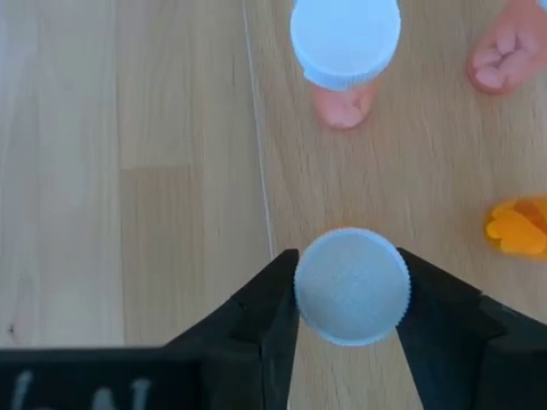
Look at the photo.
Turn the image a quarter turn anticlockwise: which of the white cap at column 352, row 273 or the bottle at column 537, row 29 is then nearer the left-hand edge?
the bottle
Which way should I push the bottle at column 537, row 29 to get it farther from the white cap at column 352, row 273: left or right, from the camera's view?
right
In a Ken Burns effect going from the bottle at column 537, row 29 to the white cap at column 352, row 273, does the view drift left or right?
left
